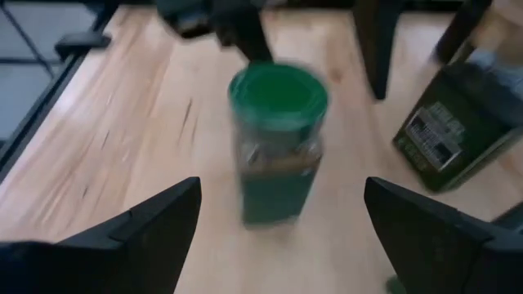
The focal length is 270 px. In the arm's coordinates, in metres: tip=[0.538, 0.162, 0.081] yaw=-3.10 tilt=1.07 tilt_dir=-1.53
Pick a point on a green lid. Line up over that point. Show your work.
Green lid: at (279, 94)
Where the gripper would land: (277, 259)
Error right in the picture ≈ -0.001 m
Error up in the picture ≈ 0.040 m
Picture right, in the arm's axes = (cos(yaw), sin(yaw)) = (cos(-3.10), sin(-3.10)) = (-0.999, -0.042)
Picture up, in the arm's axes = (-sin(yaw), cos(yaw)) = (0.042, -0.999)
Move = error right × picture right + error up × picture up = -0.001 × (-0.999, -0.042) + 0.040 × (0.042, -0.999) = (0.003, -0.040) m
Target = tip + move = (0.538, 0.162) + (0.003, -0.040) = (0.541, 0.122) m
Length of the move = √(0.003² + (-0.040)²) = 0.040 m
Lined up to begin with (within 0.02 m)? 0.040 ≥ 0.02, so no
